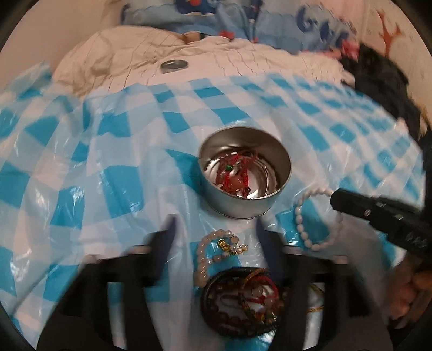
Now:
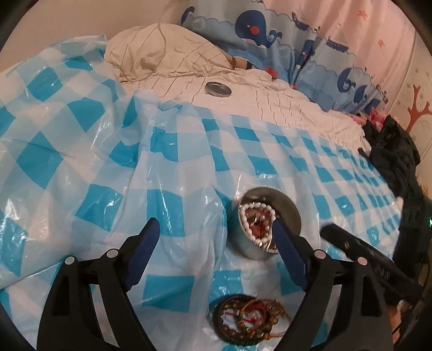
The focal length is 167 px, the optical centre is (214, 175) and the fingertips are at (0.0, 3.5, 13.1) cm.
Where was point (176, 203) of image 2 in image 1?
[133, 175]
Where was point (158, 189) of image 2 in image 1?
[110, 166]
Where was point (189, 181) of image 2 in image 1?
[141, 148]
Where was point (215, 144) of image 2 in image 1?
[172, 109]
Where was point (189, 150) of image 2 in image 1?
[140, 121]
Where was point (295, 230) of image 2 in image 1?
[284, 169]
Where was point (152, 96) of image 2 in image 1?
[102, 92]
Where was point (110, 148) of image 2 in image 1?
[71, 152]
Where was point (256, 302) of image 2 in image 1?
[259, 274]
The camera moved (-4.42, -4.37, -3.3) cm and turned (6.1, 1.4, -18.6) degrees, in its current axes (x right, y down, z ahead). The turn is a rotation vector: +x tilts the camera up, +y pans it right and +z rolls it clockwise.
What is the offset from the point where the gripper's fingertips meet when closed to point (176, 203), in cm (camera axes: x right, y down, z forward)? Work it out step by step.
Same point in image 1: (133, 175)
Lens distortion: too large to triangulate
Estimated depth ≈ 19.2 cm
Right of the camera = (x - centre x) * depth / focal length = (176 - 214) * 19.2 / 167 = -4.4 cm
Down from the camera = (y - centre y) * depth / focal length = (203 - 175) * 19.2 / 167 = 3.2 cm
From the fingertips = (right, down, depth) - fingertips = (-4.4, 3.2, 19.2) - (0.0, 3.5, 13.1) = (-4.4, -0.3, 6.1) cm
Between the fingers? no
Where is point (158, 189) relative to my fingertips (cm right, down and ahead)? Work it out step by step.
Same point in image 1: (110, 166)
Lens distortion: too large to triangulate
Estimated depth ≈ 18.9 cm
Right of the camera ≈ -6.6 cm
Down from the camera ≈ 1.7 cm
From the fingertips = (right, down, depth) - fingertips = (-6.6, 1.7, 18.9) - (0.0, 3.5, 13.1) = (-6.6, -1.8, 5.8) cm
Between the fingers? no
